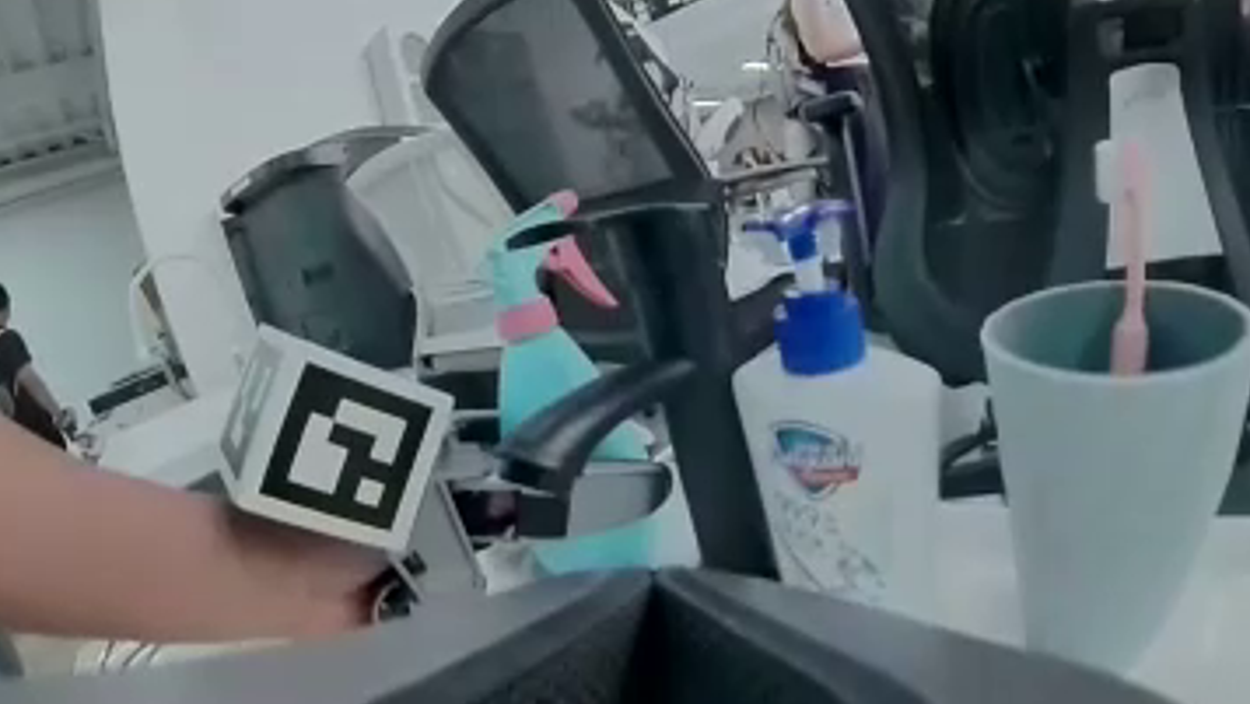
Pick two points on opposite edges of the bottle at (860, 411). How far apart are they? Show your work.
True size ≈ 6.7 cm
Endpoints: (740, 411), (940, 411)
Size in pixels = 940 − 740 = 200 px
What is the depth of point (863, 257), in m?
0.712
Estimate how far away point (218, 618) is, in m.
0.145
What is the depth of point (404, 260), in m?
1.285
